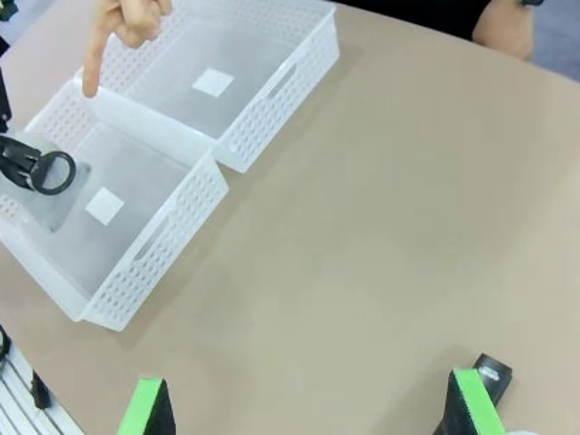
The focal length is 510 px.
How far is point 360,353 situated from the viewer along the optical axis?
1.407ft

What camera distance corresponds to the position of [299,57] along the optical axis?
1.740 feet

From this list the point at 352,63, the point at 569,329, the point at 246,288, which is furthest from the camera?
the point at 352,63

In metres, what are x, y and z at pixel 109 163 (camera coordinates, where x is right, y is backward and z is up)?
(-0.231, -0.634, 0.070)

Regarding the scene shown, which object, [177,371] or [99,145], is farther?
[99,145]

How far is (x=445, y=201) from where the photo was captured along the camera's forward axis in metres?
0.474

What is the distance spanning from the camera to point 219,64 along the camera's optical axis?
26.02 inches

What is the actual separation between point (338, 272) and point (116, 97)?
331mm

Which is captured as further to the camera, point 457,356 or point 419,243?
point 419,243

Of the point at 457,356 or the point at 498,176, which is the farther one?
the point at 498,176

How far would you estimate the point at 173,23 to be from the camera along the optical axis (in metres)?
0.710

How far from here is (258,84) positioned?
619mm

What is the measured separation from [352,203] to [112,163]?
12.53 inches

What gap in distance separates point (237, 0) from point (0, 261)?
0.469 meters

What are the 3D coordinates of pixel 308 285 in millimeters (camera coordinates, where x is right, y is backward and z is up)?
(17, -474, -63)

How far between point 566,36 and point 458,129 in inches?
60.92

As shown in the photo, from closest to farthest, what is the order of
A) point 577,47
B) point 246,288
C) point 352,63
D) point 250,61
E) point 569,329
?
1. point 569,329
2. point 246,288
3. point 352,63
4. point 250,61
5. point 577,47

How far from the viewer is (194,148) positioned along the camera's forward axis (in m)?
0.528

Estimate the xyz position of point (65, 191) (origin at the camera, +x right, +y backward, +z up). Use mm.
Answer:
(-193, -417, 23)

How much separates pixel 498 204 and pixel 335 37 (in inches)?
10.53

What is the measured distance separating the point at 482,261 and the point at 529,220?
6.1 centimetres

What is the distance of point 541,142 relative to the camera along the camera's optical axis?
0.472 meters

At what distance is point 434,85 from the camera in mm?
544
